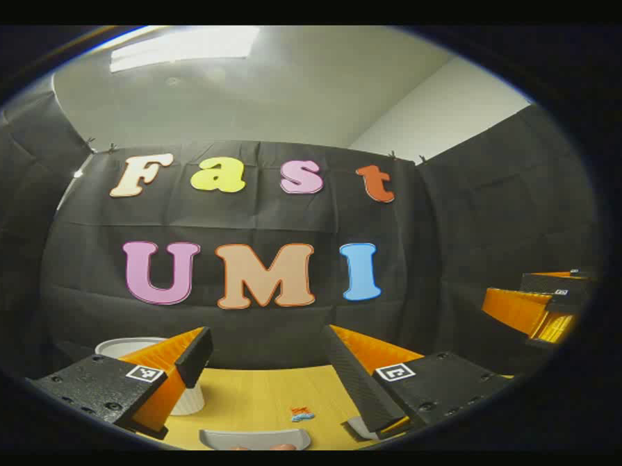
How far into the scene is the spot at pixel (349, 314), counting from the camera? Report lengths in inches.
24.6 inches.
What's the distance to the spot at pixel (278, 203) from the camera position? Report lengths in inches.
24.8 inches.
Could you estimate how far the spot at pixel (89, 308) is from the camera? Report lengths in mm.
399 millimetres.
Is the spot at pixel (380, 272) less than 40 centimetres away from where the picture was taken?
No.
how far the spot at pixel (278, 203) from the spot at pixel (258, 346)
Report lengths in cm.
47.8 centimetres.
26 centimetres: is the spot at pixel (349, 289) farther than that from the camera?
Yes.
